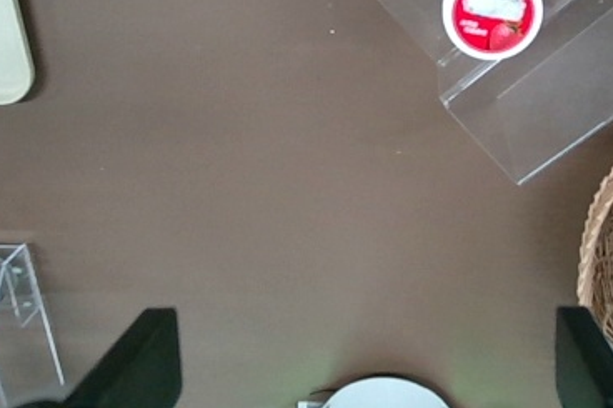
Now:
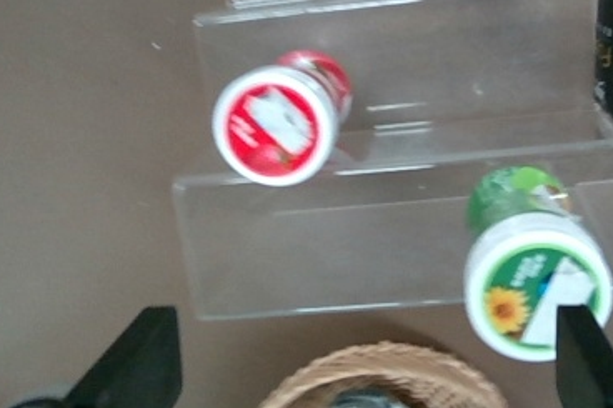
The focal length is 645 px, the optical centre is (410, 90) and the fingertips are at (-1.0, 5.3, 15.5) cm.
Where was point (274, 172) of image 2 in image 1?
[512, 43]
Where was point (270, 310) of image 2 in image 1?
[565, 147]
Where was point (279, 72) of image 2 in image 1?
out of view
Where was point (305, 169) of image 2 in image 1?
[533, 24]
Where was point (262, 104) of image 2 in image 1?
out of view
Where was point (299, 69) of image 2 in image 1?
out of view
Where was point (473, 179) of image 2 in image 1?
out of view
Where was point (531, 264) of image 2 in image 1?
out of view
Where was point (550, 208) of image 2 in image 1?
out of view
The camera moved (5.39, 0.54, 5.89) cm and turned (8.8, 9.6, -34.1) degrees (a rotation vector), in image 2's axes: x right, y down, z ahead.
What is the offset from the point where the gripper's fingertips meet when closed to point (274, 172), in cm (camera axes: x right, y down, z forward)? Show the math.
Same point in image 1: (512, 43)
Lens distortion: small
Corrected for the turn = (512, 43) rotated by (-8.8, -9.6, 34.1) degrees = (389, 170)
Disparity in x = 389 − 274 = 115 px
Pixels from centre = 389 − 410 = -21 px
Depth = (focal length × move right − pixels from centre × move ahead) / disparity = (645 × 5.39 − (-21) × 5.89) / 115 = (3476.55 − (-123.69)) / 115 = 3600.24 / 115 = 31.3 cm
Right of the camera = (x − centre x) × depth / focal length = (274 − 410) × 31.3 / 645 = -6.6 cm
Down from the camera = (y − centre y) × depth / focal length = (172 − 90) × 31.3 / 645 = 4.0 cm
From the fingertips = (right, down, depth) − fingertips = (-6.6, 4.0, 31.3) − (-1.0, 5.3, 15.5) = (-5.6, -1.3, 15.8) cm
Between the fingers? no
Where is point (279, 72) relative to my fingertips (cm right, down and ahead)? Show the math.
Same point in image 1: out of view, so can't triangulate
Estimated depth ≈ 29.8 cm
Right of the camera = (x − centre x) × depth / focal length = (279 − 410) × 29.8 / 645 = -6.1 cm
Down from the camera = (y − centre y) × depth / focal length = (72 − 90) × 29.8 / 645 = -0.8 cm
From the fingertips = (right, down, depth) − fingertips = (-6.1, -0.8, 29.8) − (-1.0, 5.3, 15.5) = (-5.1, -6.1, 14.3) cm
Between the fingers? no
